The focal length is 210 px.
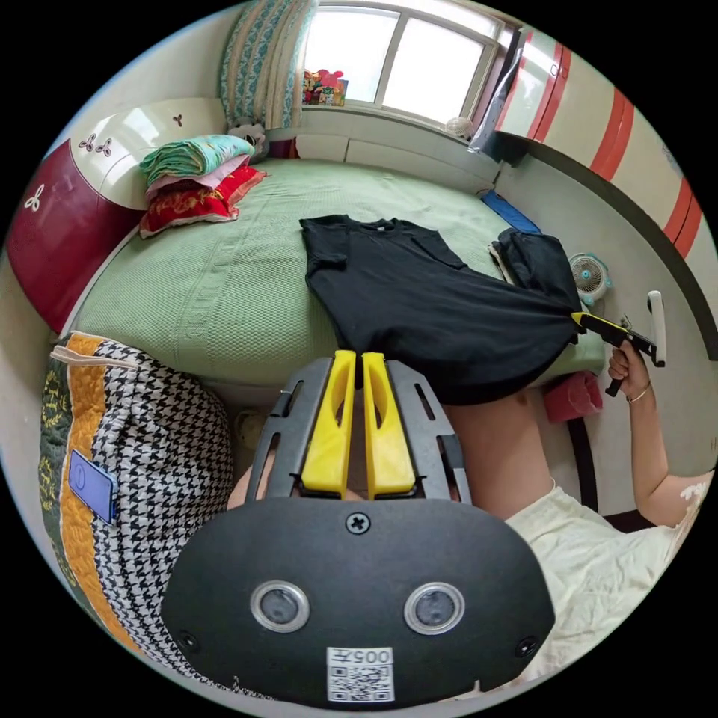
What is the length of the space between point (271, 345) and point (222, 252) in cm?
31.6

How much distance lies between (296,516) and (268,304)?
1.309ft

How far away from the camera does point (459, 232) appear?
687 mm

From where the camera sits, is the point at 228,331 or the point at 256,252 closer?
the point at 228,331

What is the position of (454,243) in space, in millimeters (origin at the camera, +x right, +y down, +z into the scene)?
(318, -424, 620)

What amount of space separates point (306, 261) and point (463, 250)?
0.521 meters

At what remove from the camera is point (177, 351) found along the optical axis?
29.8 cm

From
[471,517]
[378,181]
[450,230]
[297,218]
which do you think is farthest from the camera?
[378,181]

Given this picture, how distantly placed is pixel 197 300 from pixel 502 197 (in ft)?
6.563

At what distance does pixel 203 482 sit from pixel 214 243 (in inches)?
23.90

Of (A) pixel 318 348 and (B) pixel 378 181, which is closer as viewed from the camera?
(A) pixel 318 348

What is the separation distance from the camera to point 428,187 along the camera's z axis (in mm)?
1055

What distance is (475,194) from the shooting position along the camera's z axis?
50.11 inches

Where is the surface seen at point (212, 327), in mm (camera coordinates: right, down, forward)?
(-274, -70, 323)

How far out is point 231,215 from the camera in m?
0.510

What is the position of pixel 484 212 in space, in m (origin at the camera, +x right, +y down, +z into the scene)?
(0.790, -0.993, 1.019)

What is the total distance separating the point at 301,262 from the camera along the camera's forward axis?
1.406ft

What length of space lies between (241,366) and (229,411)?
42.5cm

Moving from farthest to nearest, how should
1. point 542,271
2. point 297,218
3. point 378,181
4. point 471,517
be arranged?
1. point 378,181
2. point 297,218
3. point 542,271
4. point 471,517

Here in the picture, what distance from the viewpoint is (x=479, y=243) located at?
67.4 cm

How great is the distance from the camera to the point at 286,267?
0.418m

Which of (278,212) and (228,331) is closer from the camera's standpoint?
(228,331)

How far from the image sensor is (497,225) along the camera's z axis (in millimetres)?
928
